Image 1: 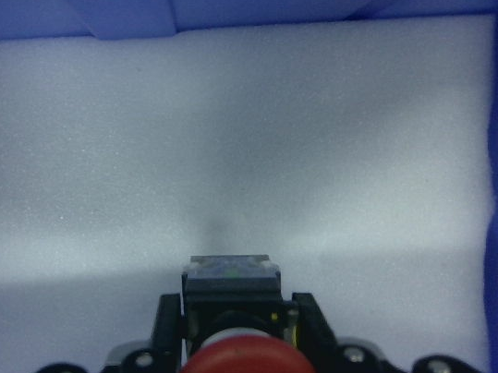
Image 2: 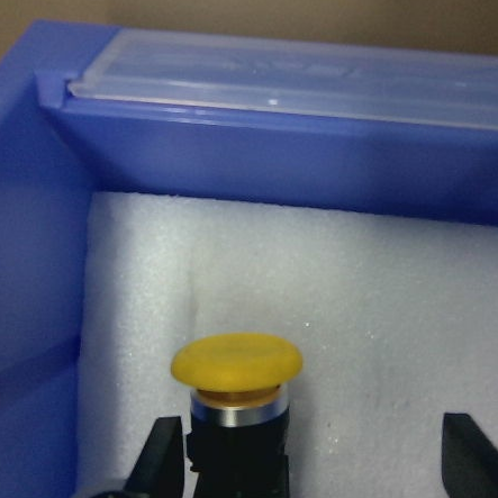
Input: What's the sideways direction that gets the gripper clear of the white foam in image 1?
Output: Right.
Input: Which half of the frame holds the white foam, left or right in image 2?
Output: Right.
